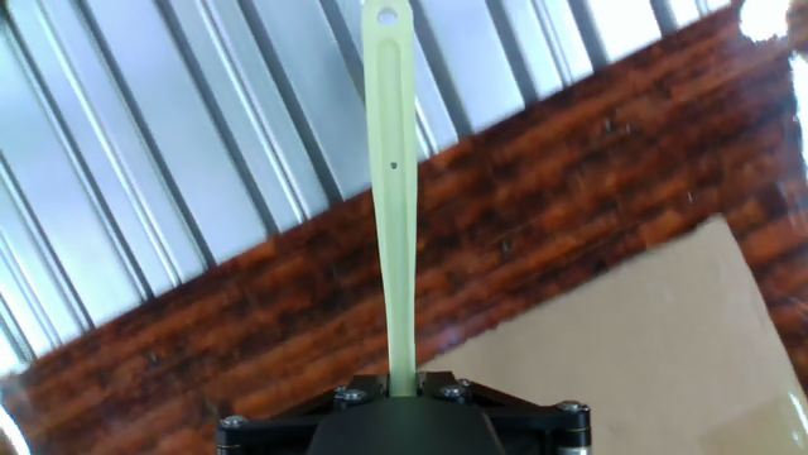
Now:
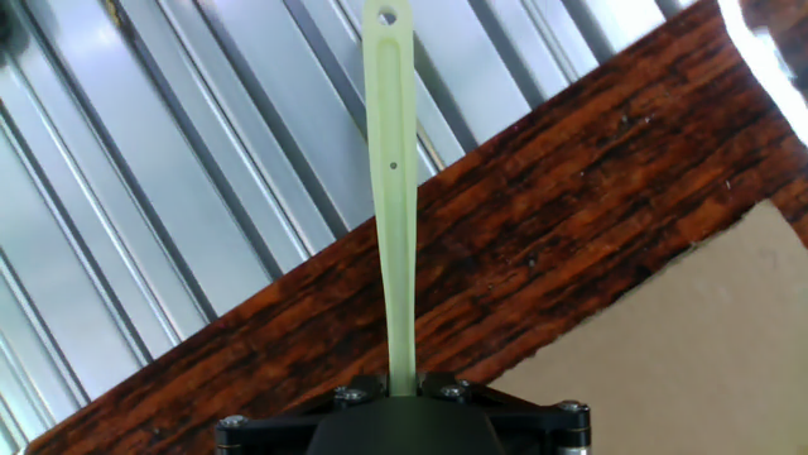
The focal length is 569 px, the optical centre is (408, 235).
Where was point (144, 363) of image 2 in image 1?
[144, 295]
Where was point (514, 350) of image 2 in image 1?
[479, 322]
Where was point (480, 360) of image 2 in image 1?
[448, 328]
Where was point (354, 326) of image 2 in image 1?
[340, 286]
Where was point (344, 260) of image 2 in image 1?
[336, 227]
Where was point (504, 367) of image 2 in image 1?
[467, 336]
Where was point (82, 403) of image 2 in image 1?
[84, 322]
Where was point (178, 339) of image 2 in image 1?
[177, 278]
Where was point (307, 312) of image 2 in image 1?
[298, 269]
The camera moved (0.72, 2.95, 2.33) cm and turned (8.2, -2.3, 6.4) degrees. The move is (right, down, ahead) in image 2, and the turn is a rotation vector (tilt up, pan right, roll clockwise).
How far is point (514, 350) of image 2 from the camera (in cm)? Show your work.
In image 1: (479, 322)
Lens distortion: small
Corrected for the turn = (479, 322) rotated by (-8.2, 2.3, -6.4) degrees = (519, 398)
Parallax in y = 398 - 350 = 48 px
Pixels from centre = 398 - 235 = 163 px
Depth = (focal length × move down - pixels from centre × move ahead) / parallax = (569 × 2.95 - 163 × 2.33) / 48 = (1678.55 - 379.79) / 48 = 1298.76 / 48 = 27.1 cm
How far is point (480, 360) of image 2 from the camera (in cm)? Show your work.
In image 1: (448, 328)
Lens distortion: small
Corrected for the turn = (448, 328) rotated by (-8.2, 2.3, -6.4) degrees = (488, 408)
Parallax in y = 408 - 360 = 48 px
Pixels from centre = 408 - 235 = 173 px
Depth = (focal length × move down - pixels from centre × move ahead) / parallax = (569 × 2.95 - 173 × 2.33) / 48 = (1678.55 - 403.09) / 48 = 1275.46 / 48 = 26.6 cm
